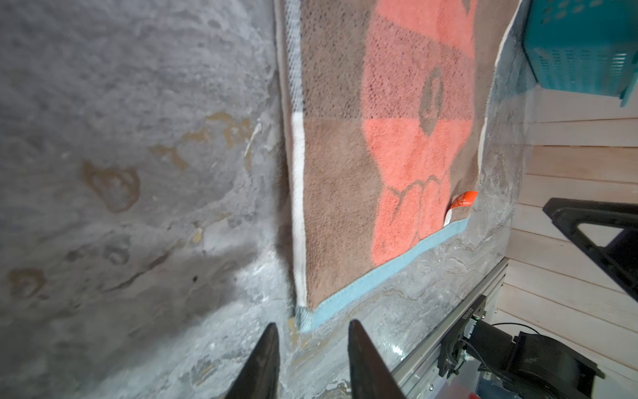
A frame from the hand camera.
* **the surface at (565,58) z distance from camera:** 29.8 centimetres.
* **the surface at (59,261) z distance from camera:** 6.6 centimetres.
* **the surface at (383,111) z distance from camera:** 13.2 centimetres.
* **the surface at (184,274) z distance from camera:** 9.0 centimetres.
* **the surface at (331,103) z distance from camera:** 11.0 centimetres.
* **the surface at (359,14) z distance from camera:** 10.9 centimetres.
